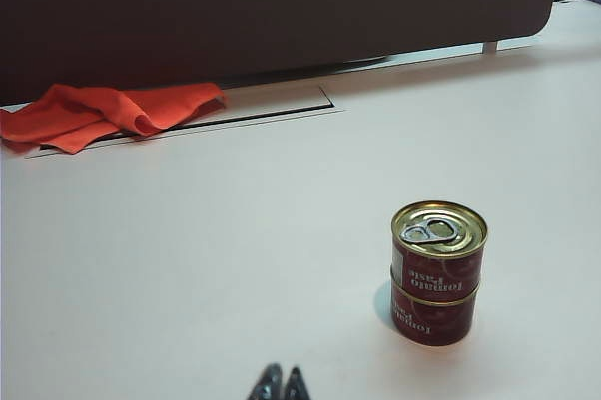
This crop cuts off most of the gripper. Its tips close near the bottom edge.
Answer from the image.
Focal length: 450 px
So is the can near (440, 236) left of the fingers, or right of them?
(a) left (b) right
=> (b)
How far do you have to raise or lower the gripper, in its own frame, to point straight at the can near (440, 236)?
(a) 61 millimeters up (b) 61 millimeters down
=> (b)
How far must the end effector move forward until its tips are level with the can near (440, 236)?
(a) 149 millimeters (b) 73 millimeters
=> (a)
